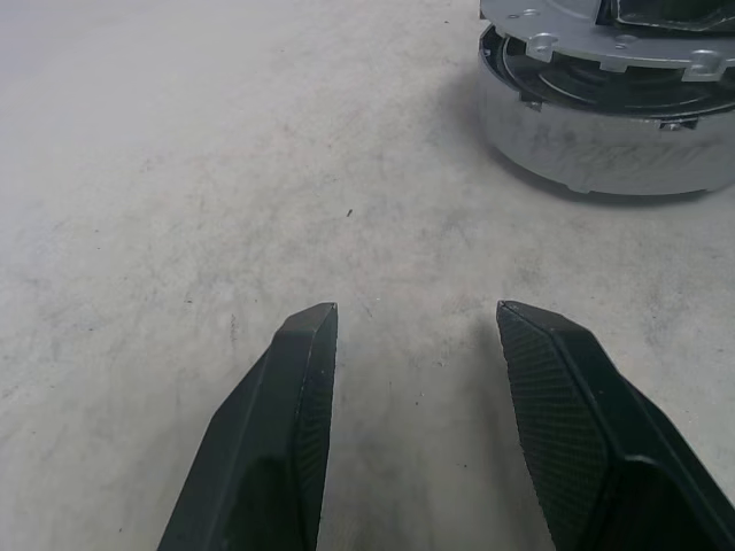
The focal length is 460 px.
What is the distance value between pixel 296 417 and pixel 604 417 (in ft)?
0.137

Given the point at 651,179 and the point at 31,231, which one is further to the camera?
the point at 31,231

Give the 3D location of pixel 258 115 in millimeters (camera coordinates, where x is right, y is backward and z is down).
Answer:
(-44, -184, -66)

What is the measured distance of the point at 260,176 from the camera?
15.6 cm

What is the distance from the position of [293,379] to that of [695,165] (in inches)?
4.40

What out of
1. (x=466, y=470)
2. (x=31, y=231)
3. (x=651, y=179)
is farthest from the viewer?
(x=31, y=231)

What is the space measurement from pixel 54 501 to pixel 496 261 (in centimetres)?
12.0

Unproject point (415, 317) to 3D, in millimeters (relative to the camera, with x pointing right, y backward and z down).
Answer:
(12, -120, 10)

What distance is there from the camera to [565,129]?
116 mm

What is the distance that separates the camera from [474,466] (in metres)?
0.088

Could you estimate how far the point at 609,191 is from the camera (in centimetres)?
12.3

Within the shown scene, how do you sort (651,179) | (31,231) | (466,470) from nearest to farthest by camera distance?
(466,470)
(651,179)
(31,231)

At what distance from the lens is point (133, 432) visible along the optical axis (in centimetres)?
10.9

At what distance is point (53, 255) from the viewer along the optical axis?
0.481 ft

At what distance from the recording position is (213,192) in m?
0.155

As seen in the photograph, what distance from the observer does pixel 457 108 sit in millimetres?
170

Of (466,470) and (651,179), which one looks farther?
(651,179)

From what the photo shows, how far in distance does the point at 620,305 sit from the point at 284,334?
8.4 cm

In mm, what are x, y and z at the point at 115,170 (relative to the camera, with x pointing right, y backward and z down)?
(-97, -173, -42)

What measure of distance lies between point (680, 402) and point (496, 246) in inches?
2.16

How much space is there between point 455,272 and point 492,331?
0.021 metres

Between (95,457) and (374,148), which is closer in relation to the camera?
(95,457)

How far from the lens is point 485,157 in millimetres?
149
